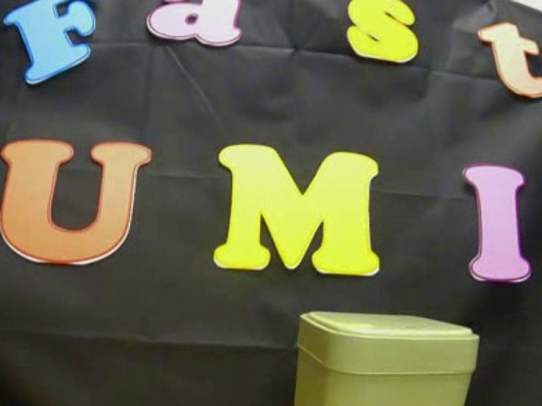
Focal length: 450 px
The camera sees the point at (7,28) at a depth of 911 millimeters.
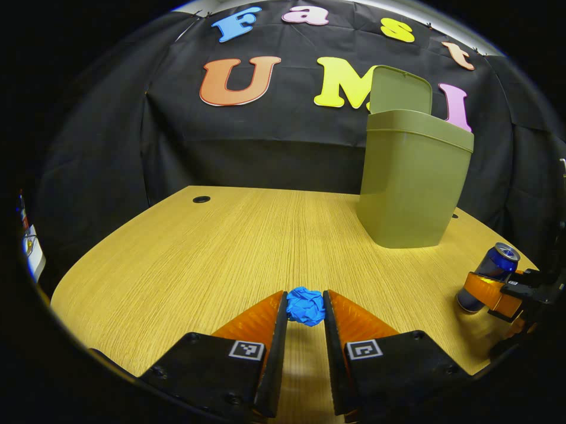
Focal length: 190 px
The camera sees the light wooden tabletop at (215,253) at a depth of 283 millimeters.
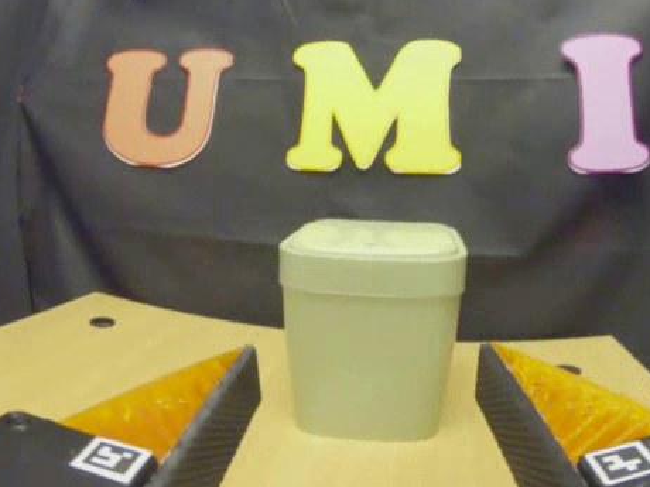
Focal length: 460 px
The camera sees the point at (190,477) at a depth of 93 millimeters.
